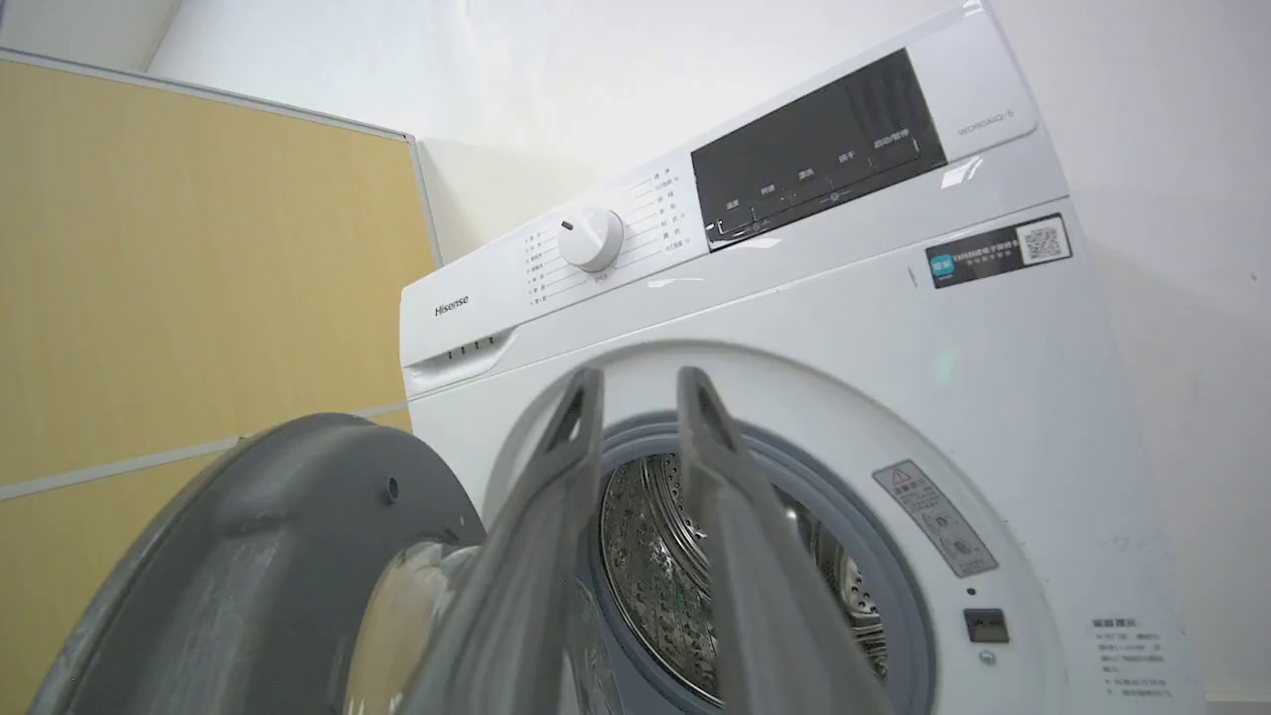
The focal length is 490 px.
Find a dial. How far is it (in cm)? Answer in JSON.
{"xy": [590, 239], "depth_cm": 38.9}
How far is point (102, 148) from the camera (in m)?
0.699
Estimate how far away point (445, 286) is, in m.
0.512
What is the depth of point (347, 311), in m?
0.983
